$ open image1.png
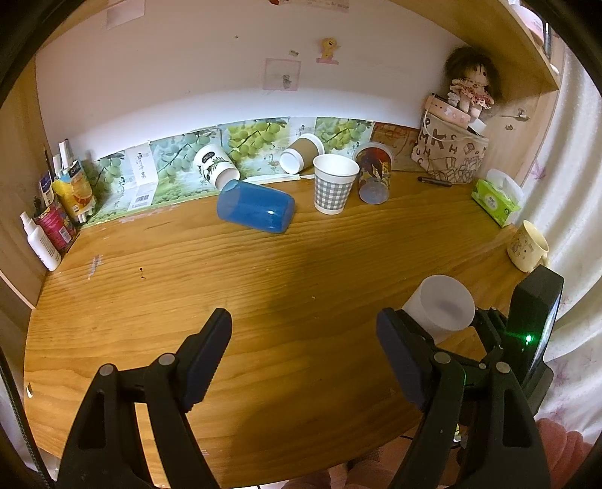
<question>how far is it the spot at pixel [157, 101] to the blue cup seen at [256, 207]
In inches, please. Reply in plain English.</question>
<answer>roughly 12.0 inches</answer>
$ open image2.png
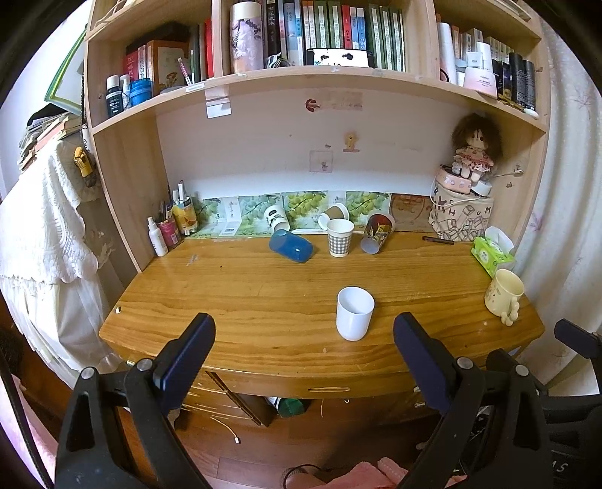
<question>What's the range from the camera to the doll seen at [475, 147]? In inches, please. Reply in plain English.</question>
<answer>Somewhere near 19.7 inches.</answer>
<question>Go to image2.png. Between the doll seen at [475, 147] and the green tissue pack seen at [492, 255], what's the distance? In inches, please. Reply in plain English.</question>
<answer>That's roughly 12.8 inches.</answer>
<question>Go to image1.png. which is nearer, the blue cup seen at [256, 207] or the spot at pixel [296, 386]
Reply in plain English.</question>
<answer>The spot at pixel [296, 386], it seems.</answer>
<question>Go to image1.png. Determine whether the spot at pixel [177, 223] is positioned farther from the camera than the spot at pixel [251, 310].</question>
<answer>Yes.</answer>
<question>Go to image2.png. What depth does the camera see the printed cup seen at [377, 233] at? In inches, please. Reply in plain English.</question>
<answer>The depth is 23.0 inches.</answer>
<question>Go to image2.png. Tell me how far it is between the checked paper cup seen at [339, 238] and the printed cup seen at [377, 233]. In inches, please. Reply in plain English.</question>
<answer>Best guess: 4.2 inches.</answer>
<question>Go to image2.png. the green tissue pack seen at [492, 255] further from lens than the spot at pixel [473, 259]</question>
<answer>No.</answer>
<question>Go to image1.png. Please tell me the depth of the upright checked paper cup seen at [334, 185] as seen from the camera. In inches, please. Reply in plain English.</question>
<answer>Somewhere near 12.9 inches.</answer>
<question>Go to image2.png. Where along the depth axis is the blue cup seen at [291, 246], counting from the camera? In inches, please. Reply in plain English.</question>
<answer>22.7 inches.</answer>
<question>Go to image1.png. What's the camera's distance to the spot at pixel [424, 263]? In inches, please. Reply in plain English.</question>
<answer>Depth: 12.7 inches.</answer>
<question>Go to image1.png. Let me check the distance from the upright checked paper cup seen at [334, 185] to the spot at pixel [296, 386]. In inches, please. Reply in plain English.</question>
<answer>roughly 10.5 inches</answer>
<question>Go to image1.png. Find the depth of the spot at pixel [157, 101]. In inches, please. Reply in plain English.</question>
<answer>Approximately 11.9 inches.</answer>
